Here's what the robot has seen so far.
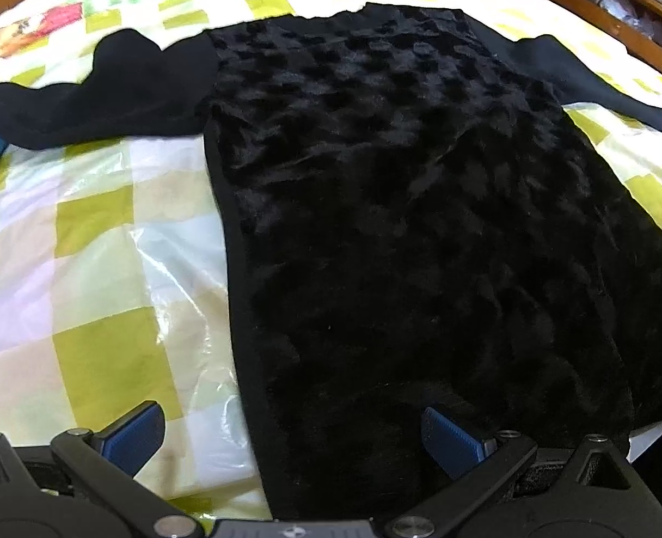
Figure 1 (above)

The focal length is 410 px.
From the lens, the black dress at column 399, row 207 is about 23.3 centimeters away.
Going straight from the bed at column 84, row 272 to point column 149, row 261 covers 3.8 centimeters.
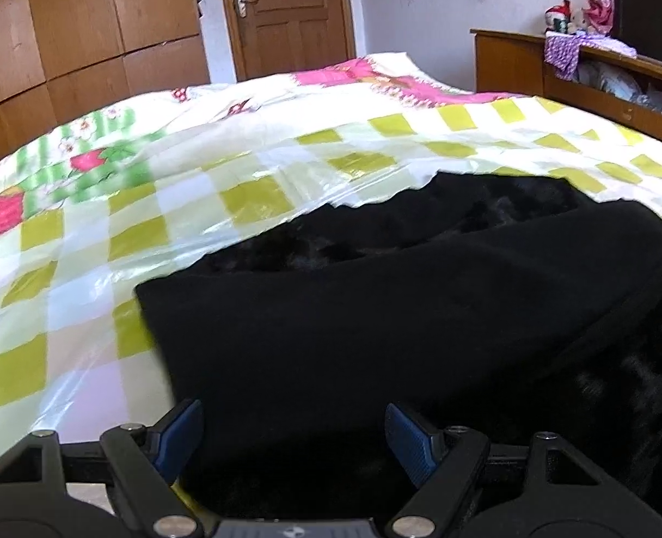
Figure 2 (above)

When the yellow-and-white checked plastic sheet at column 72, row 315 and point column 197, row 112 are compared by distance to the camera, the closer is the yellow-and-white checked plastic sheet at column 72, row 315.
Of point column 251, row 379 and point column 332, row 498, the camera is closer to point column 332, row 498.
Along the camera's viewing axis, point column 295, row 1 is 233.0 centimeters out.
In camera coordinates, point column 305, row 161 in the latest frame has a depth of 40.3 centimeters.
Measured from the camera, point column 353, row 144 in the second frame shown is 44.6 centimeters away.
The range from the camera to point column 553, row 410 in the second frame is 15.9 centimeters.
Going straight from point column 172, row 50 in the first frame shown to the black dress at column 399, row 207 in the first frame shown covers 29.7 centimeters.
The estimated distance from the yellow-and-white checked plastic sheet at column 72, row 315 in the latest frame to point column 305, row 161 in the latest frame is 26.2 centimeters.
